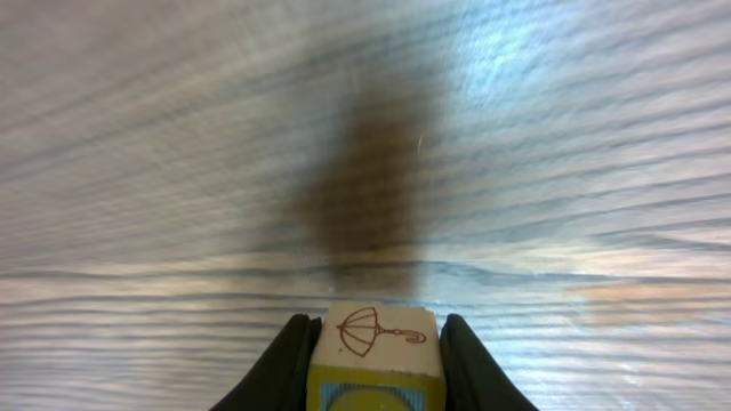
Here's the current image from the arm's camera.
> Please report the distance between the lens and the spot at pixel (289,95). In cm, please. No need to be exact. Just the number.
12
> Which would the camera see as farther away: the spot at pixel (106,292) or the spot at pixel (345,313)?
spot at pixel (106,292)
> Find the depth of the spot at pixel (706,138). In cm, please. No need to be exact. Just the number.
11
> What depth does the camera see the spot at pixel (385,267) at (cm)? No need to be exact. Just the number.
13
